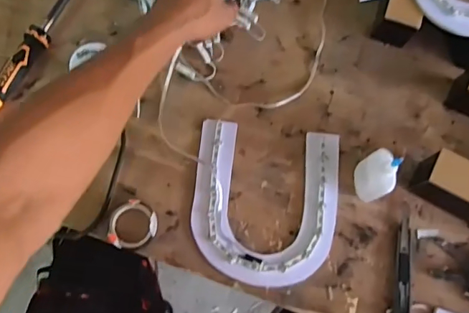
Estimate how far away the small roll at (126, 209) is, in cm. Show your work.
Edge pixels: (108, 225), (158, 225)
Physical span ≈ 5.6 cm
Span in pixels = 158 - 108 = 50 px
Focal length ≈ 450 px
Depth = focal length · physical span / span in pixels = 450 · 5.6 / 50 = 50.4 cm
